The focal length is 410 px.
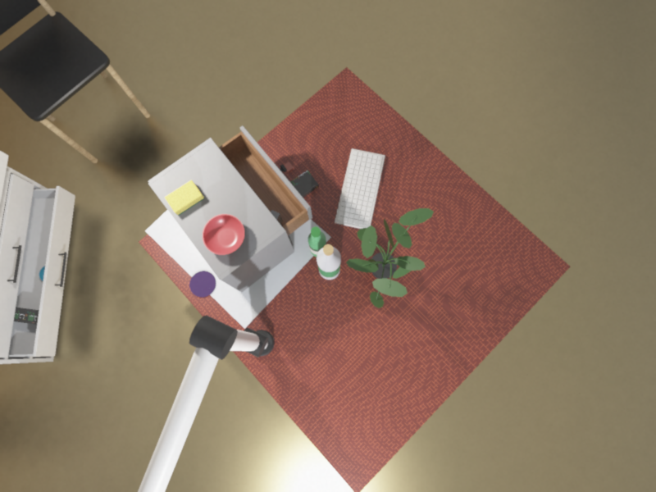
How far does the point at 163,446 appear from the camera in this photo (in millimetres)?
819

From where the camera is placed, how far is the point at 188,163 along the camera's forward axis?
1.28 metres

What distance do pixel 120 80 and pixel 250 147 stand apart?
1117 mm

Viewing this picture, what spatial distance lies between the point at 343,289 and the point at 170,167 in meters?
0.69

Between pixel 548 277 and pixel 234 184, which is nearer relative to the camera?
pixel 234 184

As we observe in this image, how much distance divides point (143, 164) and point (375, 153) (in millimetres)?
1380

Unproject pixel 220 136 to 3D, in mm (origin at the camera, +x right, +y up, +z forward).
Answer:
(-595, 609, 2287)

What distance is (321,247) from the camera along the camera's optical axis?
135.0cm

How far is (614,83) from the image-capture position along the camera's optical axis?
233.0 cm

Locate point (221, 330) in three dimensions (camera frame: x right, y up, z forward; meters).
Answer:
(-0.211, -0.167, 0.816)

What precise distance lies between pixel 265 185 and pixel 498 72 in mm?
1723

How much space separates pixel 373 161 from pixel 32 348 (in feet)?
5.67

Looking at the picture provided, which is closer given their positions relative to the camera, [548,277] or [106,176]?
[548,277]

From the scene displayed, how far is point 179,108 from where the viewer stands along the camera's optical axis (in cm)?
233.3

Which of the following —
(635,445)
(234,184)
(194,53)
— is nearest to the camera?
(234,184)

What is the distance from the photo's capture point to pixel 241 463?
188.5 cm

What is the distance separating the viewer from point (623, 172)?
220.0cm

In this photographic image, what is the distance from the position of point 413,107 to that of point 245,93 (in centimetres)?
95.8

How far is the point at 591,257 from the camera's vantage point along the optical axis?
6.863 feet

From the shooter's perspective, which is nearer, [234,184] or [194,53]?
[234,184]

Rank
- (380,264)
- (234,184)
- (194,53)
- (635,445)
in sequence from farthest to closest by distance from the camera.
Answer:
1. (194,53)
2. (635,445)
3. (380,264)
4. (234,184)

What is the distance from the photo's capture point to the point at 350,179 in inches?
60.39

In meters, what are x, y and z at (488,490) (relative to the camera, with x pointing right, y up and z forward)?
(0.718, -1.097, 1.843)
